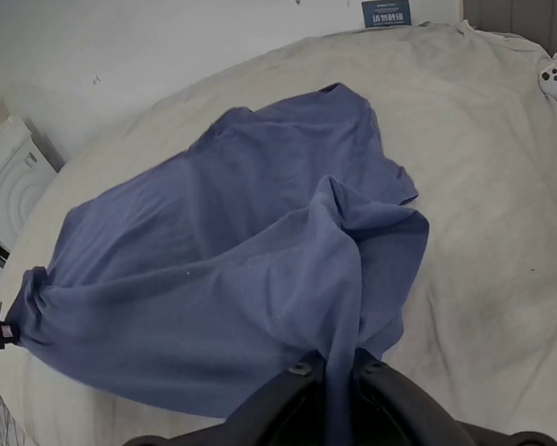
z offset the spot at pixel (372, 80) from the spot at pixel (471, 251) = 201 mm
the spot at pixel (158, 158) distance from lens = 446 mm
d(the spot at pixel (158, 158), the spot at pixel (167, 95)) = 784 mm
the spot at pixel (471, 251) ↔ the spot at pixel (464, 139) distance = 136 mm
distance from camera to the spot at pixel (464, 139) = 208 mm
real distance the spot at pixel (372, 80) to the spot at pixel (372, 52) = 181 mm
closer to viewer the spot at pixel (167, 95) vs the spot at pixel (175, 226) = the spot at pixel (175, 226)
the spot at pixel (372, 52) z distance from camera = 449 mm
